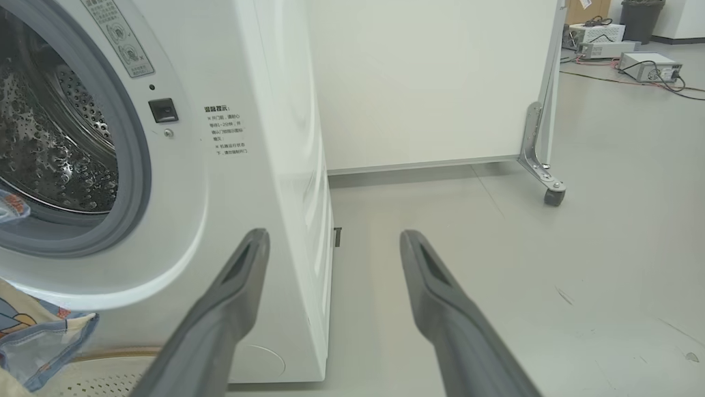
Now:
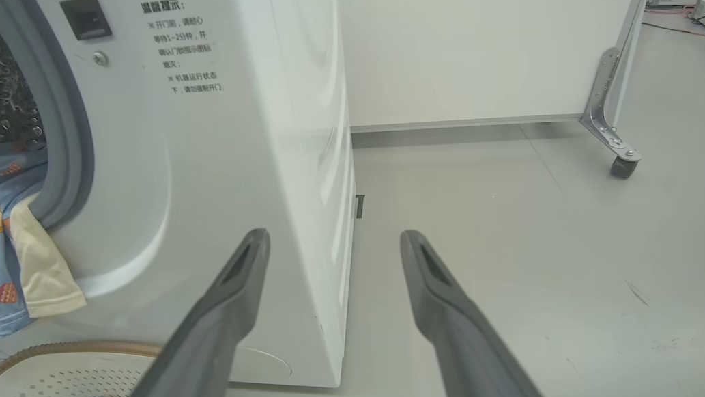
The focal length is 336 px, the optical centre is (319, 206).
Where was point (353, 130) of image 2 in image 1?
[330, 173]
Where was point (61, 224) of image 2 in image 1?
[113, 246]
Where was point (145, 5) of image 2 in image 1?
[206, 108]
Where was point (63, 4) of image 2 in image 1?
[149, 102]
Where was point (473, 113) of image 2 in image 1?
[430, 156]
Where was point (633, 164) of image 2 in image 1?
[561, 194]
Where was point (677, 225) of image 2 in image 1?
[596, 242]
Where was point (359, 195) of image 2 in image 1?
[337, 228]
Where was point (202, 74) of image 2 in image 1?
[236, 144]
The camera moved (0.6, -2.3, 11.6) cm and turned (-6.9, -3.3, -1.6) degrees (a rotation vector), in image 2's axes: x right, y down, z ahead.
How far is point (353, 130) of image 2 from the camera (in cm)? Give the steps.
In image 1: (330, 173)
Lens distortion: small
Corrected for the turn = (330, 173) rotated by (6.9, 3.3, 1.6) degrees = (351, 132)
Disparity in x = 351 − 353 = -2 px, too small to triangulate
Estimated depth ≈ 83.6 cm
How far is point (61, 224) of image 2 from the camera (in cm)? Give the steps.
In image 1: (113, 246)
Lens distortion: small
Corrected for the turn = (113, 246) rotated by (6.9, 3.3, 1.6) degrees = (139, 199)
Disparity in x = 139 − 61 = 78 px
Pixels from centre = 139 − 319 = -180 px
Depth = (focal length × move right − pixels from centre × move ahead) / disparity = (336 × 0.6 − (-180) × 11.6) / 78 = (201.6 − (-2088)) / 78 = 2289.6 / 78 = 29.4 cm
